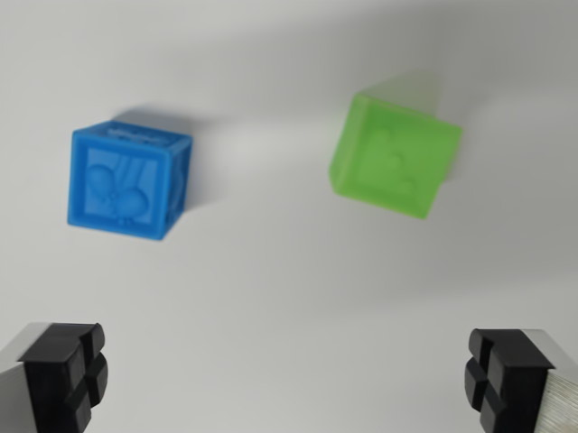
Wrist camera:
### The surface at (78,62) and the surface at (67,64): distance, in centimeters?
Roughly 0.7 cm.

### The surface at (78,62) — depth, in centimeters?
Close to 28.3 cm.

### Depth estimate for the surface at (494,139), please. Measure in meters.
Somewhere near 0.295 m.

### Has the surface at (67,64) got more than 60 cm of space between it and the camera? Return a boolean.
false

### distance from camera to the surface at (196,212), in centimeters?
Approximately 31.2 cm.

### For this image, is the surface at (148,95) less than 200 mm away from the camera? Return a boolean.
false

